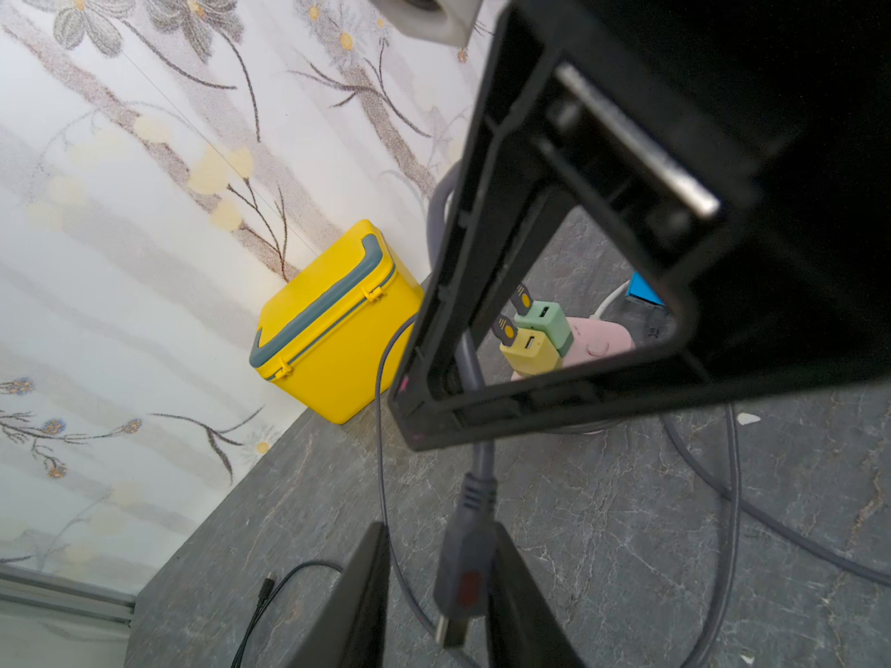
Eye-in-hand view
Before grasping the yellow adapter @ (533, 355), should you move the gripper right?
yes
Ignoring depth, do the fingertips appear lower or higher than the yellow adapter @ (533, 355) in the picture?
lower
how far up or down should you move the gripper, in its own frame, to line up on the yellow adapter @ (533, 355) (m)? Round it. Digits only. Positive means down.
0.07
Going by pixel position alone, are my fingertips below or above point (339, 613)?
above
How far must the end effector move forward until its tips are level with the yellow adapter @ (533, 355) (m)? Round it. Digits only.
0.21
